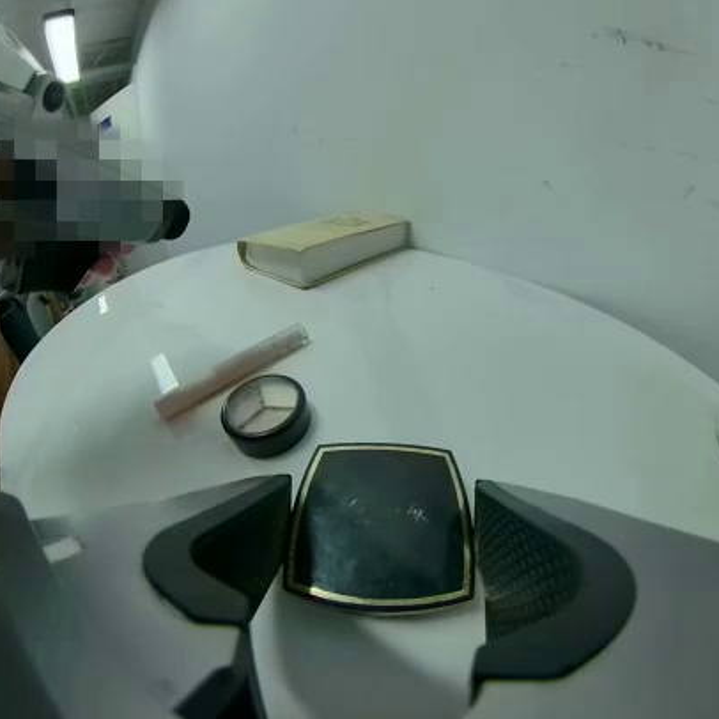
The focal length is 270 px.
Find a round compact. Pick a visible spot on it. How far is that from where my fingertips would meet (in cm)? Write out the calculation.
Where the fingertips would meet: at (370, 482), depth ≈ 10.7 cm
Round compact: at (266, 417), depth ≈ 13.9 cm
Ahead = object depth - fingertip depth = 13.9 - 10.7 = 3.2 cm
Right of the fingertips ≈ -6.0 cm
Down from the fingertips ≈ -2.0 cm
Total distance = √(ahead² + right² + down²) = √(3.2² + (-6.0)² + (-2.0)²) = 7.1 cm
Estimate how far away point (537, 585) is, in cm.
5.2
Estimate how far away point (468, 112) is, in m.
0.265
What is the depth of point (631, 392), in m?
0.170
